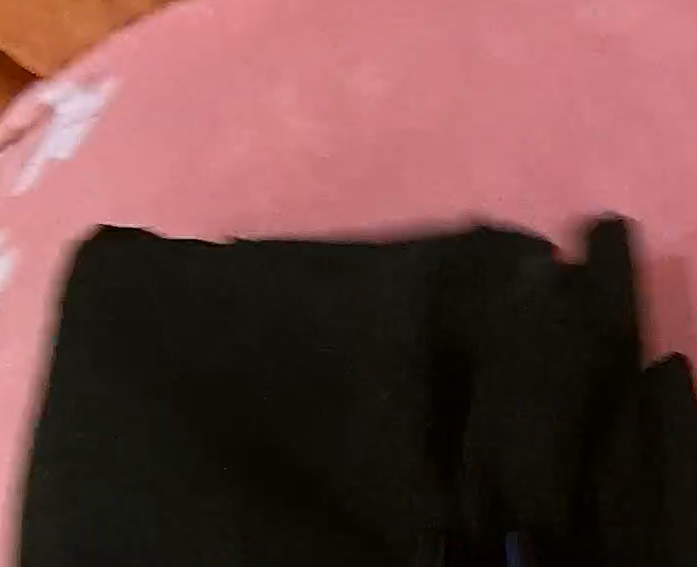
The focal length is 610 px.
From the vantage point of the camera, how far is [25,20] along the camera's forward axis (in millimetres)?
428

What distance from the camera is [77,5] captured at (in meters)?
0.43

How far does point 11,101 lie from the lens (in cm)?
55.9

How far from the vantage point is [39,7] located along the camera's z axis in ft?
1.38
